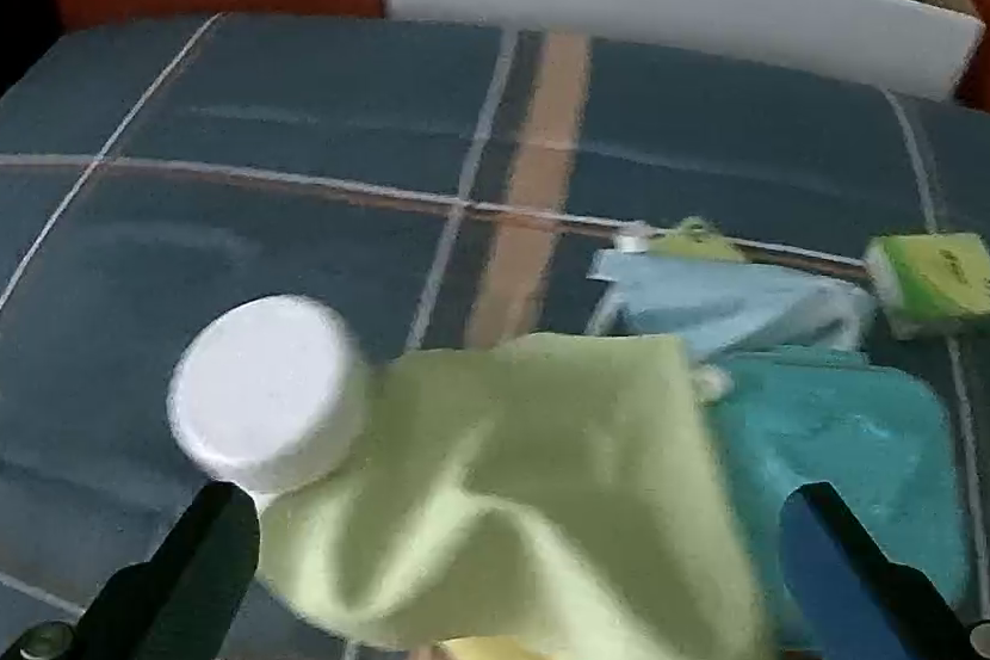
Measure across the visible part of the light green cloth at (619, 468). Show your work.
Real size ≈ 9.1 cm
Edges: (530, 648), (681, 344)
Size in pixels = √((681 − 530)² + (648 − 344)²) = 339 px
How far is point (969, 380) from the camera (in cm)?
28.3
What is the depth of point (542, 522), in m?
0.160
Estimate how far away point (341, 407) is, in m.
0.169
